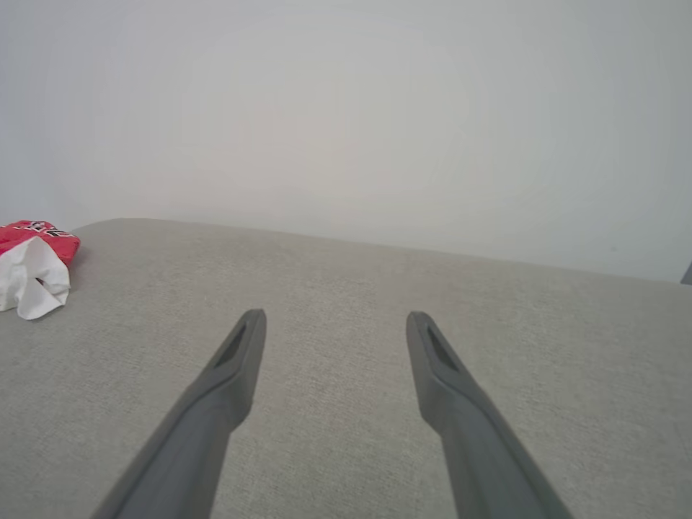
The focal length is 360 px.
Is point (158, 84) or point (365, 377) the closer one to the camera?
point (365, 377)

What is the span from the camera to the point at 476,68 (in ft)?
1.505

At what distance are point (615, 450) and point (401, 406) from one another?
0.129 meters

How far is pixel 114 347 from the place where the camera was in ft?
1.020

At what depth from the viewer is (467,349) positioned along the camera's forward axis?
286 mm

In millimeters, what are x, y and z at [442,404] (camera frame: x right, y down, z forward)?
(22, 33, 82)

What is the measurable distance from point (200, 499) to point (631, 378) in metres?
0.305

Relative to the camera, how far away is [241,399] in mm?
81

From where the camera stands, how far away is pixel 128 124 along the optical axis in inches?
25.79

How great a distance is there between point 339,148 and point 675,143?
0.433m

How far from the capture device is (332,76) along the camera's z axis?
20.16 inches

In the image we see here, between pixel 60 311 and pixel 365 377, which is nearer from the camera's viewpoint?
pixel 365 377

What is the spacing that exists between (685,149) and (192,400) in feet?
1.969

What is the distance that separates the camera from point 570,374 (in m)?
0.263

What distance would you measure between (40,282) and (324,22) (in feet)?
1.549

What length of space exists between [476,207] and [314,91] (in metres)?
0.299

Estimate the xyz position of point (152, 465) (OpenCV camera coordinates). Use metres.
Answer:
(-0.033, 0.035, 0.059)

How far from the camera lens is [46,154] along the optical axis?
0.767m

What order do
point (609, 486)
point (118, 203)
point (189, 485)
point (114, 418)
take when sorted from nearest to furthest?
1. point (189, 485)
2. point (609, 486)
3. point (114, 418)
4. point (118, 203)

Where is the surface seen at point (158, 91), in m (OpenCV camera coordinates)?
(-0.326, -0.294, 0.602)

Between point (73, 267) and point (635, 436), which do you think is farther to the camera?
point (73, 267)

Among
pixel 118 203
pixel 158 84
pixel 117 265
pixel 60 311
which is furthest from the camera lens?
pixel 118 203

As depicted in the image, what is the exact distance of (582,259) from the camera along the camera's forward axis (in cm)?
54.0
